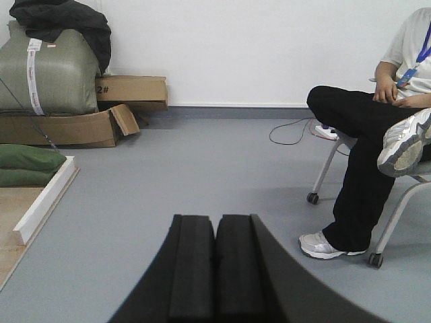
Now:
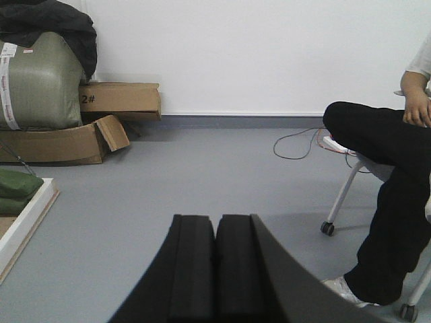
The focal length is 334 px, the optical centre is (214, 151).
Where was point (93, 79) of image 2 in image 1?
[106, 73]
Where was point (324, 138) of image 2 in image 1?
[316, 127]
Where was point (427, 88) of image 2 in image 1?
[397, 75]
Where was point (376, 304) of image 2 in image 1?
[349, 253]
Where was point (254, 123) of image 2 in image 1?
[253, 114]
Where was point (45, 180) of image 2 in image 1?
[68, 157]
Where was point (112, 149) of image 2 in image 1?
[125, 134]
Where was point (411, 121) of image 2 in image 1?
[379, 100]
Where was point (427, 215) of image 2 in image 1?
[379, 165]
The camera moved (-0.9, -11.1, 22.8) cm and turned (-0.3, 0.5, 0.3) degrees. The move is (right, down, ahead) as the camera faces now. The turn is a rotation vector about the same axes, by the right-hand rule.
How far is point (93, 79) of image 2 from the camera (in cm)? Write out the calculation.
Same point in image 1: (106, 73)
Lens distortion: small
With the camera's turn undone = (106, 73) rotated by (0.3, -0.5, -0.3) degrees = (102, 72)
Shift in x = 102 - 93 = 9 px, too small to triangulate
Depth ~ 229.9 cm
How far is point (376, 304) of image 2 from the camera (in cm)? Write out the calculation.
Same point in image 1: (349, 253)
Lens distortion: small
With the camera's turn undone = (349, 253) rotated by (0.3, -0.5, -0.3) degrees = (346, 250)
Shift in y = 250 - 304 = -54 px
Pixels from centre = 250 - 151 = 99 px
Depth = (focal length * move down - pixels from centre * move ahead) / shift = (334 * (-11.1) - 99 * 22.8) / (-54) = (-3707.4 - 2257.2) / (-54) = -5964.6 / (-54) = 110.5 cm
